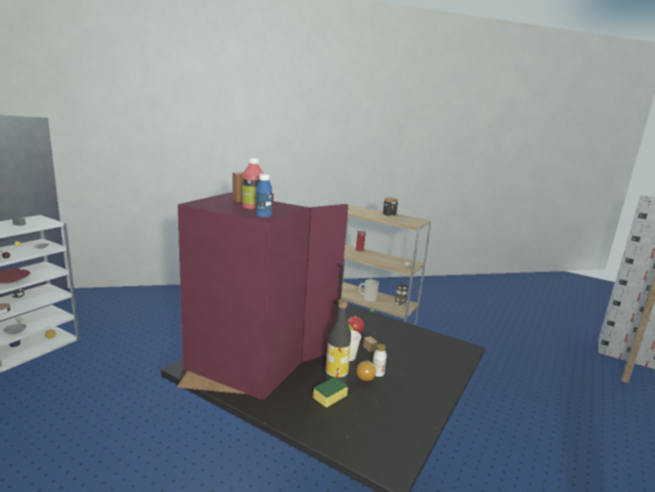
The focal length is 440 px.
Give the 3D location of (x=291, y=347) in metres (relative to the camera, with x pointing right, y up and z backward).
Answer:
(-0.125, -0.350, -1.511)

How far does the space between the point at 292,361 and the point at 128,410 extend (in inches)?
53.57

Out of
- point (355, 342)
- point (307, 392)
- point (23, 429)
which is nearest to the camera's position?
point (307, 392)

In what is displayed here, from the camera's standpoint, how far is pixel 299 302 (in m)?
1.501

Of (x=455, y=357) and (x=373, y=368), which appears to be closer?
(x=373, y=368)

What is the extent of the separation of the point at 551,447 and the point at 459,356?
3.626 ft

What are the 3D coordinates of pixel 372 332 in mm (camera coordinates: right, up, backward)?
(189, -368, -1867)

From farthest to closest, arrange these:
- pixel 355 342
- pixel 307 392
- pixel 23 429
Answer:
pixel 23 429, pixel 355 342, pixel 307 392

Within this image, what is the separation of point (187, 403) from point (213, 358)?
3.994 ft

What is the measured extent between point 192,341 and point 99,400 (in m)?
1.380

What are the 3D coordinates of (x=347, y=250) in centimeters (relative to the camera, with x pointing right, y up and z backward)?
(12.4, -2.9, -271.8)

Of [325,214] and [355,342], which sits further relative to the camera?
[355,342]

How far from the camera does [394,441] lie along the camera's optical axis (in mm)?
1263

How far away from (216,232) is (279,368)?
50.4 cm

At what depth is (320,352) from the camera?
5.416 feet

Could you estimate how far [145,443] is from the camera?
2165mm

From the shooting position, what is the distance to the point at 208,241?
4.360ft

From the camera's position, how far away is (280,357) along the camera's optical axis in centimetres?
145.1

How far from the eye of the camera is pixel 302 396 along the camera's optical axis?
56.22 inches

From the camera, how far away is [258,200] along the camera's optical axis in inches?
49.95

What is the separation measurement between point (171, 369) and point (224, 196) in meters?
0.624

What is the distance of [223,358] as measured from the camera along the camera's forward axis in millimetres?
1424

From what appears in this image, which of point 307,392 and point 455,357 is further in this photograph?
point 455,357
